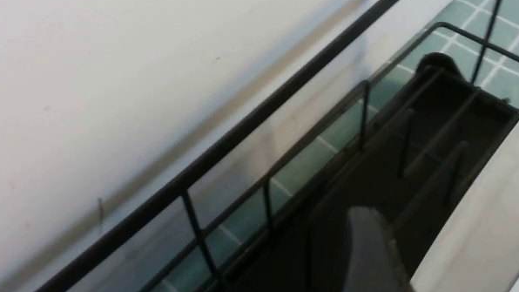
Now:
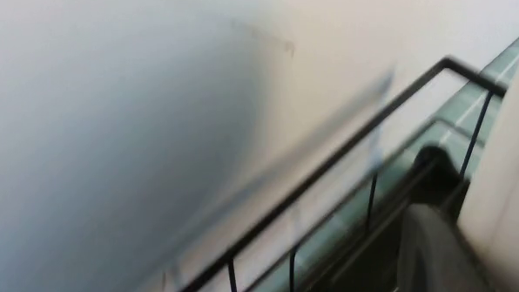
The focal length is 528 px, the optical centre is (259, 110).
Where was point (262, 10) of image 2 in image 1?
out of view
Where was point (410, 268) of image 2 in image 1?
on the gripper
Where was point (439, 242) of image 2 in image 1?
on the gripper
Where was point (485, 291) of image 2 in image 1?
on the gripper
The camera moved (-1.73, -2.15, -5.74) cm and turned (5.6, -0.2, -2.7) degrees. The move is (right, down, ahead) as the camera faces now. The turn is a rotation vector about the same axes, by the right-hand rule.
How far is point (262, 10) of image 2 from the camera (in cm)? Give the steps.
Match in image 1: out of view, so can't triangulate
Estimated depth ≈ 22.5 cm
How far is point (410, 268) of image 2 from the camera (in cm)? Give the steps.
Match in image 1: it moves with the camera, so can't triangulate
Estimated depth ≈ 10.5 cm
